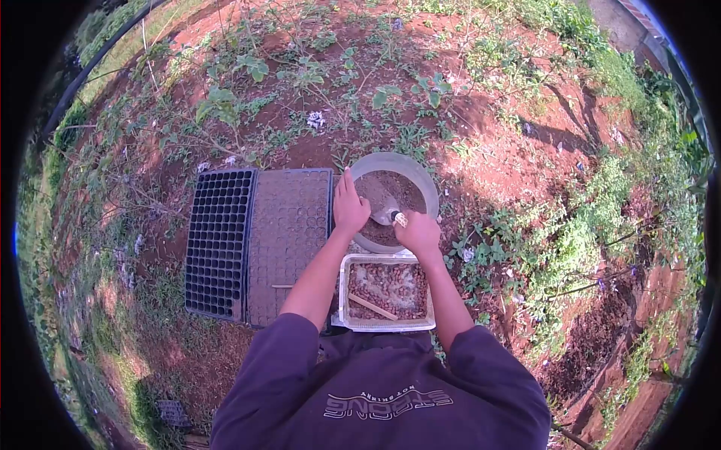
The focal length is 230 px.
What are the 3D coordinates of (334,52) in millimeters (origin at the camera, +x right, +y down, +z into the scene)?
(-375, -1894, 1950)

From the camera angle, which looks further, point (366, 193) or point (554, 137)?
point (554, 137)

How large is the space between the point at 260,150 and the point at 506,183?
2.03 m

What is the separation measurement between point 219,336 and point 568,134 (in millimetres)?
4185

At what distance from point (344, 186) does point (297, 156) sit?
46.44 inches

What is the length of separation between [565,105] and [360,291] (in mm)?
3652

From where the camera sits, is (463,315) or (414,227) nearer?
(463,315)

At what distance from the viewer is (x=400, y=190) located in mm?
676

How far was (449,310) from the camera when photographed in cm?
40.4

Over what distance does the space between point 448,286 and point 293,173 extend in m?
0.60

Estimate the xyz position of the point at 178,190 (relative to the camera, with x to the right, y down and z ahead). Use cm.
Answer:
(-183.0, -34.9, 162.1)

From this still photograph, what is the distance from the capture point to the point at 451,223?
1.53 metres

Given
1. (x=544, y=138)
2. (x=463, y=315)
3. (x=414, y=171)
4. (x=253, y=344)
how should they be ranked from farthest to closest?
1. (x=544, y=138)
2. (x=414, y=171)
3. (x=463, y=315)
4. (x=253, y=344)

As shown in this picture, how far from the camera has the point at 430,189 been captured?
1.922 feet

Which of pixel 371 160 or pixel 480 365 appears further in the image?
pixel 371 160

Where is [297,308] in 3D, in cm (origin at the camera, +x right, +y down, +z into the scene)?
(-10.9, 12.5, 32.2)

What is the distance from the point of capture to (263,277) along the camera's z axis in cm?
65.6

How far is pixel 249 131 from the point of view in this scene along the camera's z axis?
5.506 feet

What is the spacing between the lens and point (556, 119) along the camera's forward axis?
6.338 ft

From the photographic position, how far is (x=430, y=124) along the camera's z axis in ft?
5.37

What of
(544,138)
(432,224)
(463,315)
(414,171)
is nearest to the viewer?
(463,315)

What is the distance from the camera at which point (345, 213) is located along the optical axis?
0.51m

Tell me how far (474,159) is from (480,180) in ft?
0.63
